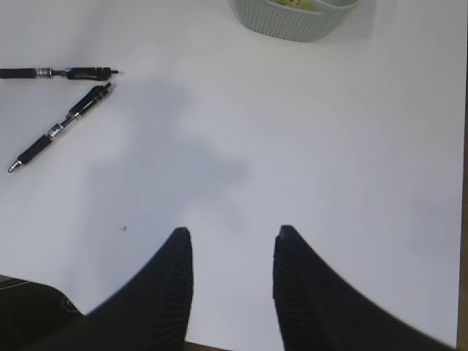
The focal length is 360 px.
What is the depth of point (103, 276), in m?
0.381
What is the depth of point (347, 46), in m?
0.489
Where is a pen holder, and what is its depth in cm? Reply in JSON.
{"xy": [272, 18], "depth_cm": 43.0}
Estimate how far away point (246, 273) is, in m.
0.398
